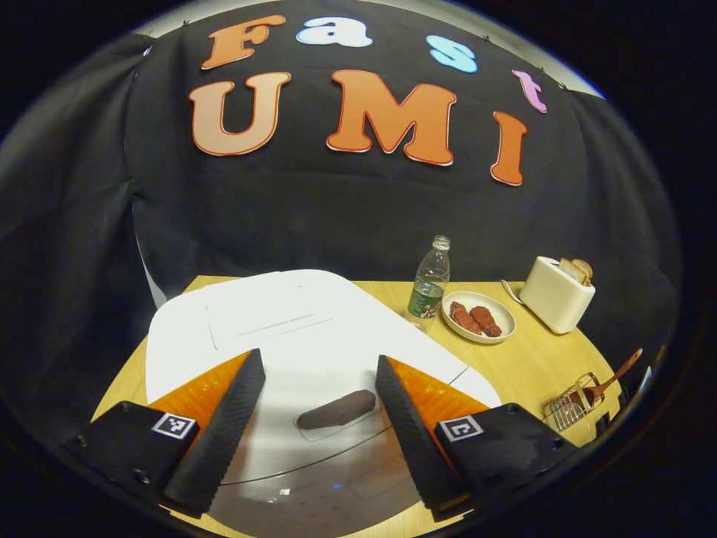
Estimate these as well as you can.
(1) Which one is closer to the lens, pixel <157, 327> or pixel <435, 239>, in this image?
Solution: Pixel <157, 327>.
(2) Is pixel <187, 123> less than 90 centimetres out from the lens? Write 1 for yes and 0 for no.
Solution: 1
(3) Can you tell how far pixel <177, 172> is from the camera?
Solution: About 52.5 centimetres.
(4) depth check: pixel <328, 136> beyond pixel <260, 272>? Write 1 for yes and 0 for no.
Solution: 0
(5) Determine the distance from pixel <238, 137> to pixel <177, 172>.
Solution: About 24.8 centimetres.
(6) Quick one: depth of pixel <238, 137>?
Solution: About 49.5 centimetres.
